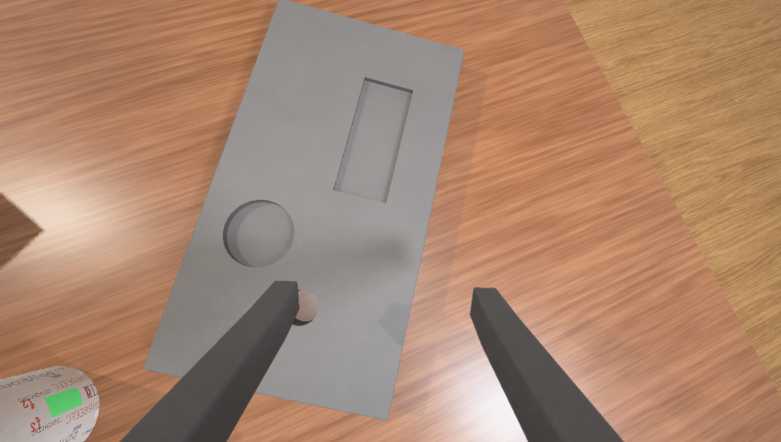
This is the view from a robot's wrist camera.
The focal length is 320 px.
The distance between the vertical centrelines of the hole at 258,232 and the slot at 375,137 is 7.7cm.
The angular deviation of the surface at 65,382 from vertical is 2 degrees.
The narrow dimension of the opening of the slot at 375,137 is 2.8cm.
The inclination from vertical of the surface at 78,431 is 2 degrees.
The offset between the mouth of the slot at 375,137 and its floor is 0.3cm.
